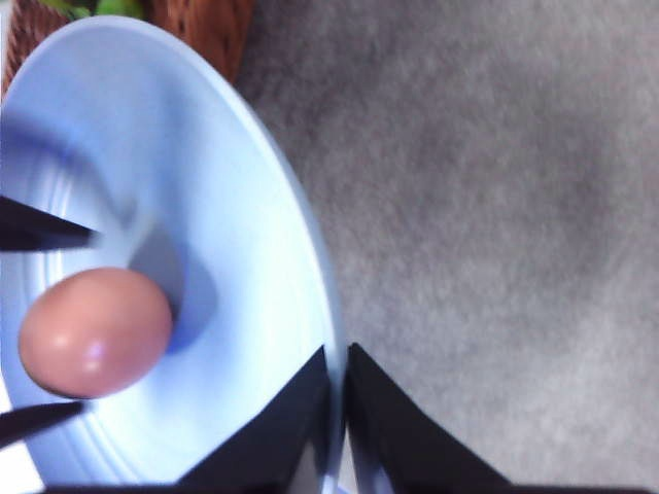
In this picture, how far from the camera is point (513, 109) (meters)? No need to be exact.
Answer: Depth: 0.20 m.
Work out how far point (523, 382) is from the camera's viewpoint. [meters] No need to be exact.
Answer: 0.19 m.
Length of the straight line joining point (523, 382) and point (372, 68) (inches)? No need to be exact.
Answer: About 6 in apart.
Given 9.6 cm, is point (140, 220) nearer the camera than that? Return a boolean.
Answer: False
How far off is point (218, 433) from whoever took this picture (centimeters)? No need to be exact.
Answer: It's about 17 cm away.
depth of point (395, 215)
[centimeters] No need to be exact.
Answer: About 23 cm from the camera.
